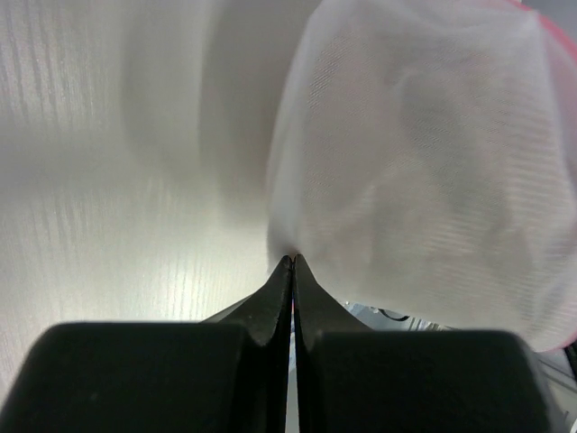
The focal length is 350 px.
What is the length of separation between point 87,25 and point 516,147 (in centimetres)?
17.4

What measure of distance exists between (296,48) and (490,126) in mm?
115

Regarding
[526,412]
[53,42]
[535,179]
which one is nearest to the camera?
[526,412]

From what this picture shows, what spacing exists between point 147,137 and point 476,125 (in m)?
0.146

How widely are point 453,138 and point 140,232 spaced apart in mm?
155

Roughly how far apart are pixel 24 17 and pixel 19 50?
10 mm

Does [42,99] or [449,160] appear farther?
[449,160]

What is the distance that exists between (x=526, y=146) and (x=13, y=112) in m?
0.196

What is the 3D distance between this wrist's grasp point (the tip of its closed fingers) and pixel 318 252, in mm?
27

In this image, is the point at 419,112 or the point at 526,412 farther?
the point at 419,112

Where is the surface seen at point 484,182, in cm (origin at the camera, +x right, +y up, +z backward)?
(8.5, 1.6, -15.5)

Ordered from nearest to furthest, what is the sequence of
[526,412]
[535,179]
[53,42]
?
[526,412], [53,42], [535,179]

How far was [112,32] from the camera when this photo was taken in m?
0.127

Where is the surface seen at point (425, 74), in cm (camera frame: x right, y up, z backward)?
(6.2, 6.7, -16.3)

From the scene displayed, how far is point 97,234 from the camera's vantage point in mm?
155

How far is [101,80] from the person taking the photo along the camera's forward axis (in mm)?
131

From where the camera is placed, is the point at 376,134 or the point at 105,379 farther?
the point at 376,134

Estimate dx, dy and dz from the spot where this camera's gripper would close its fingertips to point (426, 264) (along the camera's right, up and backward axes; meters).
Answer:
(0.065, -0.004, -0.019)

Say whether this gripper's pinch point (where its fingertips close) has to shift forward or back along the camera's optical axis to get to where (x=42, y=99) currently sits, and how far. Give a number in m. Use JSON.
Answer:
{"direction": "back", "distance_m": 0.030}

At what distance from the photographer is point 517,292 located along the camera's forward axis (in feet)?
0.509

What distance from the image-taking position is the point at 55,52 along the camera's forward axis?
11.7 cm

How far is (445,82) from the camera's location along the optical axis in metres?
0.160

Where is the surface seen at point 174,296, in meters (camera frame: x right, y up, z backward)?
(-0.070, -0.046, -0.208)

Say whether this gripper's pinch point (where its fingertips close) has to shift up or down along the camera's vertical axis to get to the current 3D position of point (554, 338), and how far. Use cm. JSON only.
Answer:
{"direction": "down", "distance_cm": 3.5}

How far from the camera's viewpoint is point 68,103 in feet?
0.413

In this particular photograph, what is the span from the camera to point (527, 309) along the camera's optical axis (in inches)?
6.12

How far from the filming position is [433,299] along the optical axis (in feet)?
0.564
